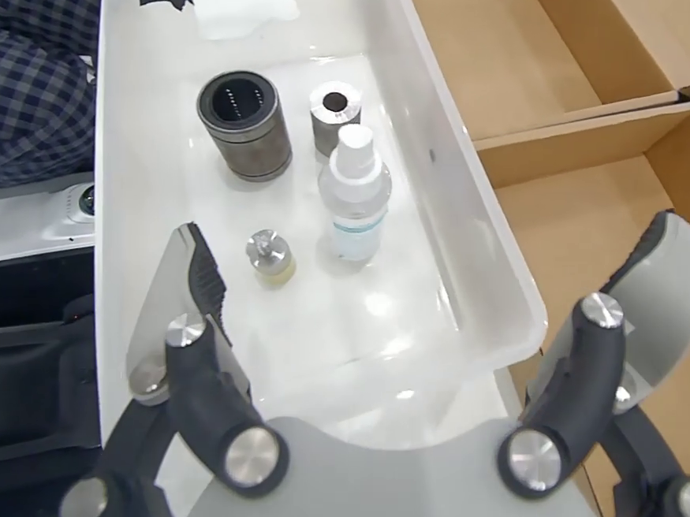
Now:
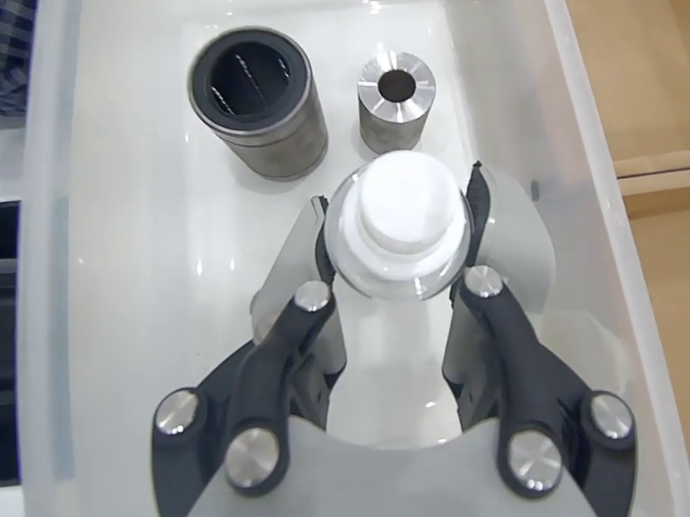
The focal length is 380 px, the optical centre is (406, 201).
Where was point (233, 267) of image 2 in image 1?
[226, 244]
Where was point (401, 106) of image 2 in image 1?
[339, 113]
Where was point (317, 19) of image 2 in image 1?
[278, 71]
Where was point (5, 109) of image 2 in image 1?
[0, 180]
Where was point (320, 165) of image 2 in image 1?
[287, 169]
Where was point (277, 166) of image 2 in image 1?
[257, 164]
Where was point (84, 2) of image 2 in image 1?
[126, 61]
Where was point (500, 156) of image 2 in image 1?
[410, 141]
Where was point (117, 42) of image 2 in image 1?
[139, 91]
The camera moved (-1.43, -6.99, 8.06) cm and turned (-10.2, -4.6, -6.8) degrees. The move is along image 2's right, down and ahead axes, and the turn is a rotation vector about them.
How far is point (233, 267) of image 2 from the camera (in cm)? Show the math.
In image 1: (226, 244)
Lens distortion: small
With the camera's turn undone = (226, 244) rotated by (10.2, 4.6, 6.8) degrees = (262, 157)
Shift in y = 157 - 267 = -110 px
Pixels from centre = 157 - 201 = -44 px
Depth = (focal length * move down - pixels from centre * move ahead) / shift = (380 * (-6.99) - (-44) * 8.06) / (-110) = (-2656.2 - (-354.64)) / (-110) = -2301.56 / (-110) = 20.9 cm
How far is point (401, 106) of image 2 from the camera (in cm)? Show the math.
In image 1: (339, 113)
Lens distortion: small
With the camera's turn undone = (339, 113) rotated by (10.2, 4.6, 6.8) degrees = (383, 33)
Shift in y = 33 - 106 = -73 px
Pixels from centre = 33 - 201 = -168 px
Depth = (focal length * move down - pixels from centre * move ahead) / shift = (380 * (-6.99) - (-168) * 8.06) / (-73) = (-2656.2 - (-1354.08)) / (-73) = -1302.12 / (-73) = 17.8 cm
